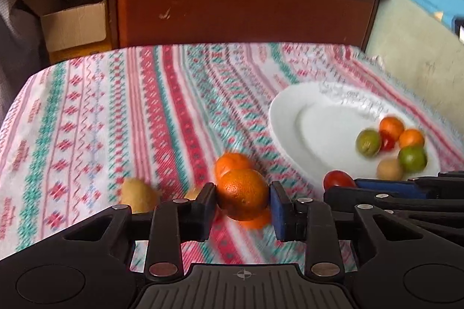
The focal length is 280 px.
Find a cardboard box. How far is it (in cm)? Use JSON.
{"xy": [76, 29], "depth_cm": 39.8}
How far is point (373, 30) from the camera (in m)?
0.49
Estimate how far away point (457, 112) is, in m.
0.34
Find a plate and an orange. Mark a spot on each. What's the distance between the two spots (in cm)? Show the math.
Plate: pixel (317, 121), depth ≈ 30.3 cm
Orange: pixel (243, 191), depth ≈ 14.4 cm
Gap across the image ≈ 9.0 cm
Depth gap = 30.3 - 14.4 = 15.9 cm
Distance = √(gap across the image² + depth gap²) = √(9.0² + 15.9²) = 18.3 cm
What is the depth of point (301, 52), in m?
0.43
